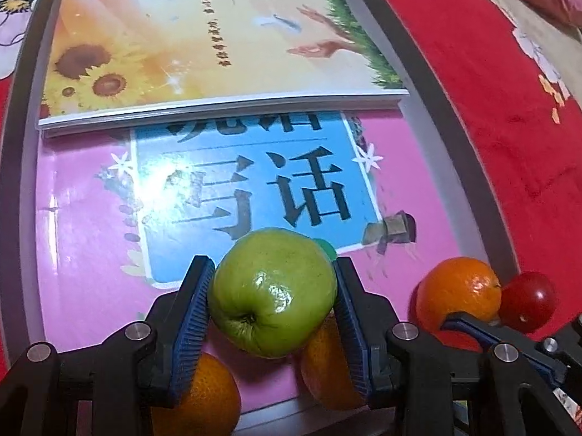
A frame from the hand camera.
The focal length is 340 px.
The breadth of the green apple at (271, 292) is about 1.4in.
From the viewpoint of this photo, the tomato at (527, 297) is 4.6in away.
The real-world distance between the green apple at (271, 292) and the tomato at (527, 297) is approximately 4.7in.
